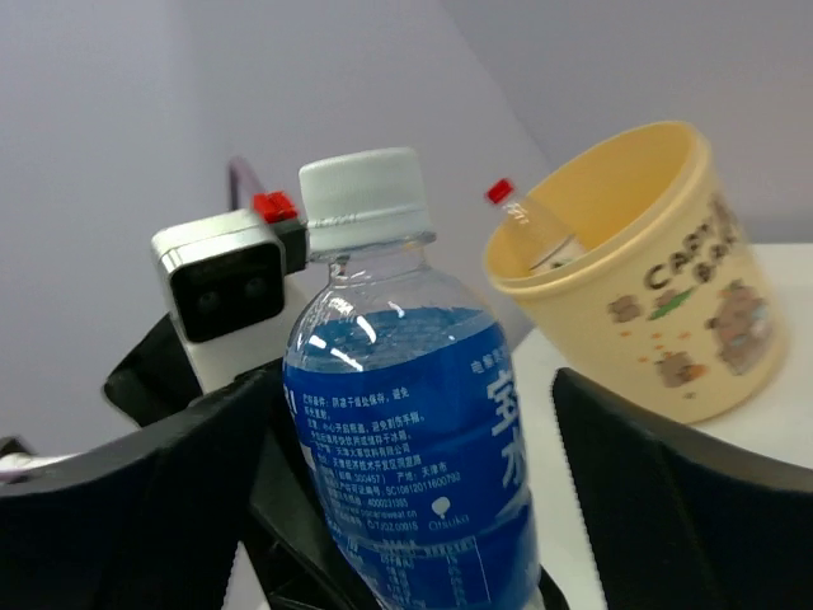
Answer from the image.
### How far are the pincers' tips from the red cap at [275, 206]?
10.7 centimeters

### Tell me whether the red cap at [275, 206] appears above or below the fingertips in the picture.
above

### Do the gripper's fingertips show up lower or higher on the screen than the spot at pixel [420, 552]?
higher

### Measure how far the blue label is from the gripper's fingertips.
3.2 centimeters

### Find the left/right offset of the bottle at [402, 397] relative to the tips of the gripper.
0.2 centimeters left

